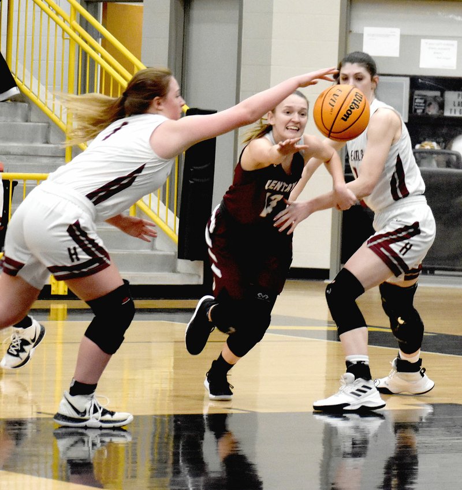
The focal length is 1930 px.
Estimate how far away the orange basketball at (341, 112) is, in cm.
840.2
